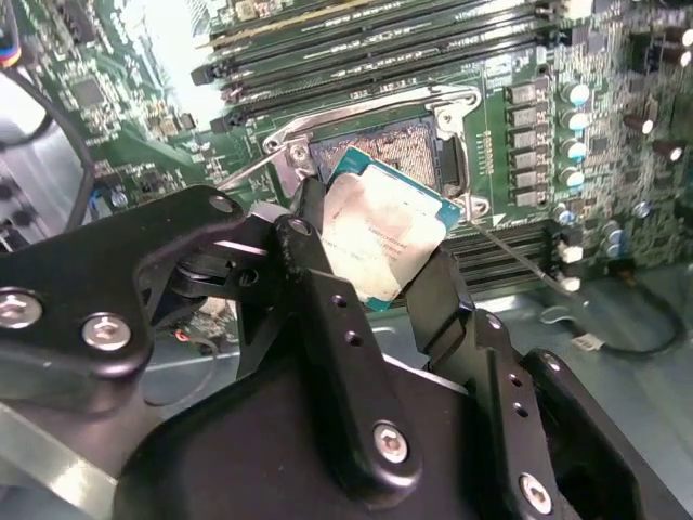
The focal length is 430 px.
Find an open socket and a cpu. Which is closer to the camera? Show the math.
Open socket: pixel (390, 146), depth ≈ 20.4 cm
Cpu: pixel (377, 239), depth ≈ 15.0 cm
Depths: 15.0 < 20.4
Closer: cpu
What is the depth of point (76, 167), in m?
0.23
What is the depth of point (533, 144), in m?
0.20
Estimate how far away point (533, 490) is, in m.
0.07
